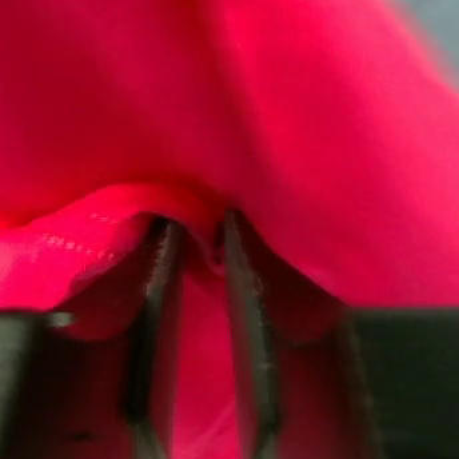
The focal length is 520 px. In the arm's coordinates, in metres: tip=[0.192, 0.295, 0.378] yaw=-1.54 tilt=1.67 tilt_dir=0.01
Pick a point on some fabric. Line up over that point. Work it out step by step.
Fabric: at (56, 36)
Going straight down, the gripper lands at: (201, 220)
Offset right in the picture ≈ -0.018 m
Offset up in the picture ≈ 0.005 m
Picture right, in the arm's axes = (cos(yaw), sin(yaw)) = (cos(-1.54), sin(-1.54)) = (0.031, -1.000)
Picture up, in the arm's axes = (-sin(yaw), cos(yaw)) = (1.000, 0.031)
Move = offset right · picture right + offset up · picture up = -0.018 · (0.031, -1.000) + 0.005 · (1.000, 0.031) = (0.004, 0.018) m
New position = tip + move = (0.192, 0.295) + (0.004, 0.018) = (0.196, 0.313) m
Length of the move = √(0.004² + 0.018²) = 0.018 m
Lined up to begin with (within 0.02 m)? 0.018 < 0.02, so yes
